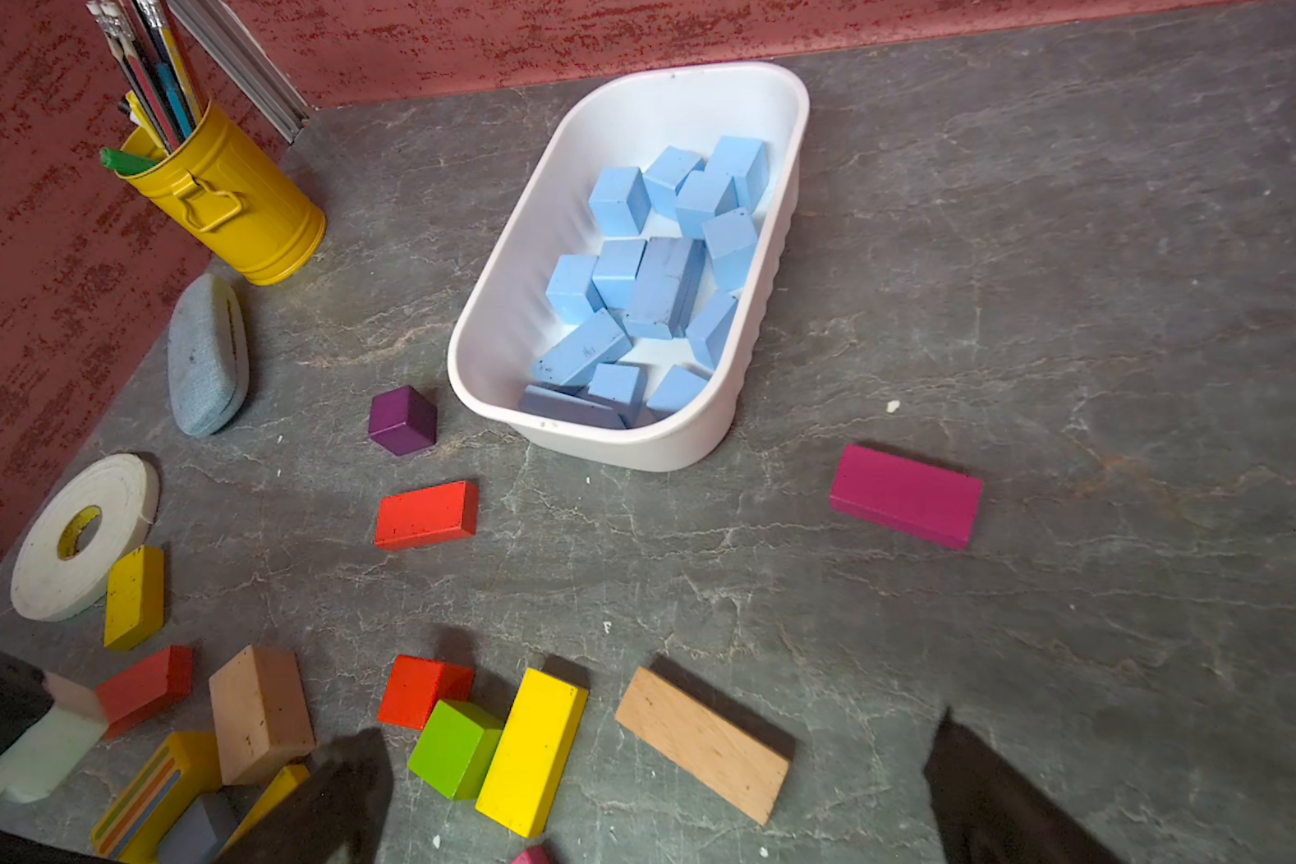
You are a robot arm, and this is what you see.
For the white tub located at <681, 107> to reach the plain wooden block located at <664, 716>, which depth direction relative to the camera is needed: farther or closer?
Closer.

the move from the plain wooden block located at <664, 716> to the small blue block located at <670, 168> in camera left/right, up/down, forward/back?
0 inches to the right, 11 inches up, 5 inches forward.

Is the plain wooden block located at <664, 716> down or up from the white tub located at <681, 107>, going by the image?
Down.

